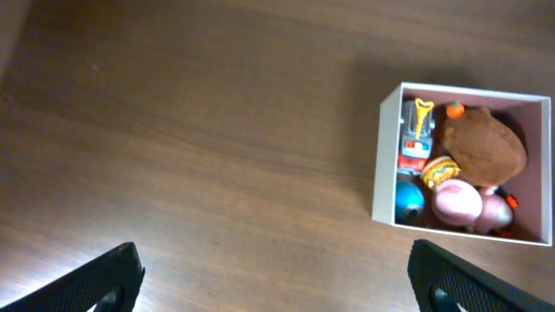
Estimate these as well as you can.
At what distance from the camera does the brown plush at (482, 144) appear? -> about 0.374 m
